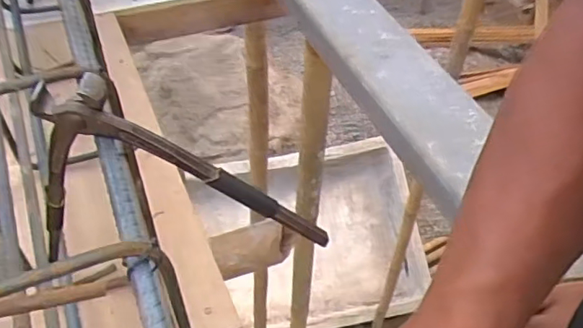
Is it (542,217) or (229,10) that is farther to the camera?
(229,10)

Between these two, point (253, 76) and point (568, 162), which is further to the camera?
point (253, 76)

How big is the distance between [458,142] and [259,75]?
56.85 inches

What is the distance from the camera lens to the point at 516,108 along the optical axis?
28.5 centimetres

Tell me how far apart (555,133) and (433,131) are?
276mm

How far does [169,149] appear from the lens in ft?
1.17

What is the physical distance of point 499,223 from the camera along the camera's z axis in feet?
0.88

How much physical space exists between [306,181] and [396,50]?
0.97m

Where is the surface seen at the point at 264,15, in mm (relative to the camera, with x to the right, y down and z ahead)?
(-47, -260, 1014)

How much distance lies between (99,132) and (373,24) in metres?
0.39

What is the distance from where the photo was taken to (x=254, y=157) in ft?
7.74

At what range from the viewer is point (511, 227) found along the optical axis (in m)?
0.26

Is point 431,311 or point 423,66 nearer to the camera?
point 431,311

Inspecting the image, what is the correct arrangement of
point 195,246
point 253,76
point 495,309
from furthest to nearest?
1. point 253,76
2. point 195,246
3. point 495,309

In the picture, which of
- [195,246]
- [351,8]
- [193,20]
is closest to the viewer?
[195,246]

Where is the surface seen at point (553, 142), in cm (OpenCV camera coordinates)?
(12.1, -1.0, 26.6)

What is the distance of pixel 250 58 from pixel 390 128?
1.35 metres

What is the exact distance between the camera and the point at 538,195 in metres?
0.27

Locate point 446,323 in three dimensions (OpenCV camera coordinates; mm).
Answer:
(69, 71, 259)

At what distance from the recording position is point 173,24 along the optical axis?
94.5 cm

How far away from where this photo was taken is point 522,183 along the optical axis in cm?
26.7

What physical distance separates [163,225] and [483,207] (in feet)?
1.31

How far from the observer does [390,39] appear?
63.5 centimetres
